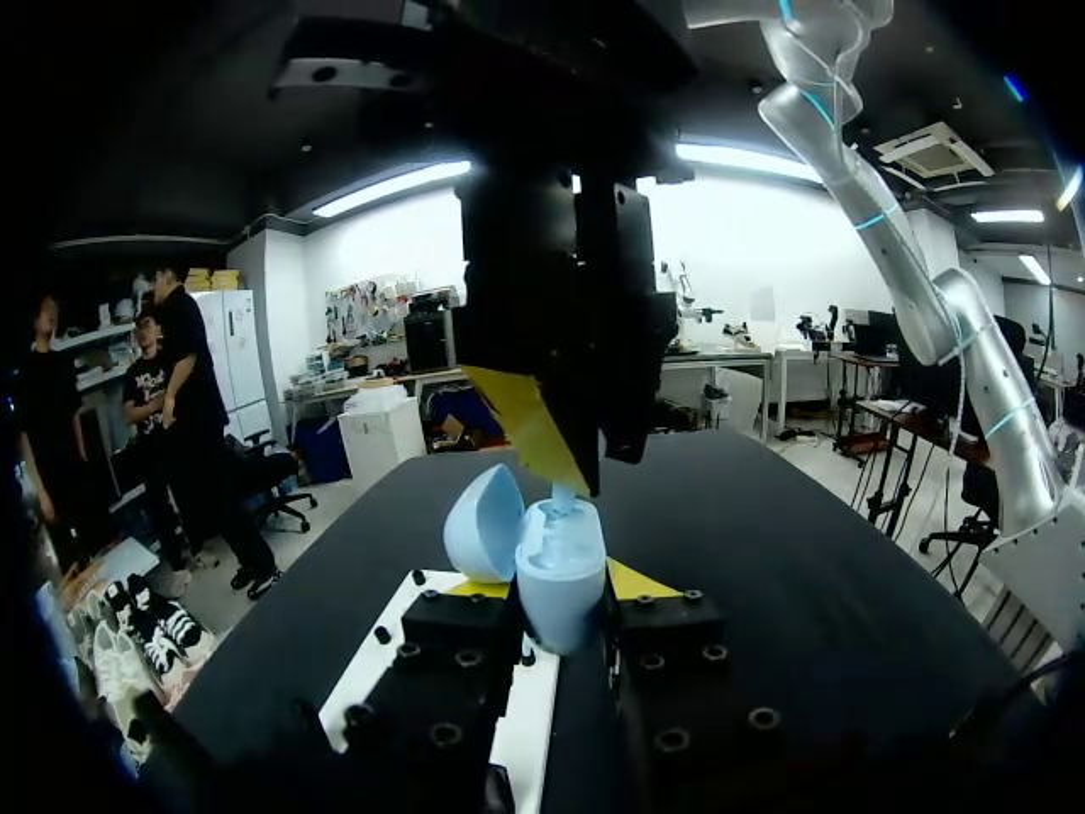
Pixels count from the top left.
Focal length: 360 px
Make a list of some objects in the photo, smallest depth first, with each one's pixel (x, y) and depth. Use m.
1. white box: [373, 443], 2.048 m
2. black machine: [821, 338], 2.328 m
3. blue bin: [319, 443], 2.475 m
4. black machine: [429, 329], 2.556 m

